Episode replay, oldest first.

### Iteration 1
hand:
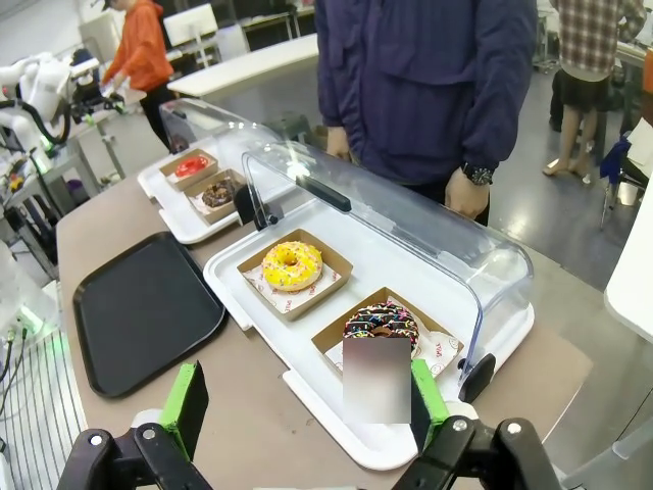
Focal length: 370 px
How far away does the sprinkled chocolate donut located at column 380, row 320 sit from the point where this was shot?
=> The depth is 45 cm.
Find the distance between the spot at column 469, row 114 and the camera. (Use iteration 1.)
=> 62 cm, roughly.

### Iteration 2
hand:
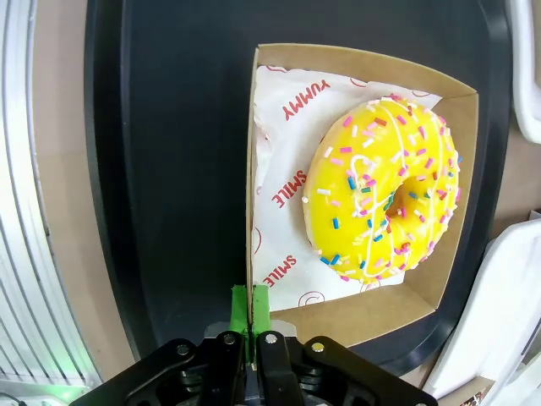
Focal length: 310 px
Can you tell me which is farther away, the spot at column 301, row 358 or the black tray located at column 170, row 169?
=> Looks like the black tray located at column 170, row 169.
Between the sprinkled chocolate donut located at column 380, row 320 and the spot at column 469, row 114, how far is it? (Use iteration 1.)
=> Somewhere around 43 cm.
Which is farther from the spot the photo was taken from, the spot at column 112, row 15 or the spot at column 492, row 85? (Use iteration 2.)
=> I think the spot at column 492, row 85.
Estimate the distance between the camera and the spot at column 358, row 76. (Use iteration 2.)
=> Estimated at 13 cm.
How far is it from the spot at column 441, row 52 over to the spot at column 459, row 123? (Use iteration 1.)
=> roughly 15 cm
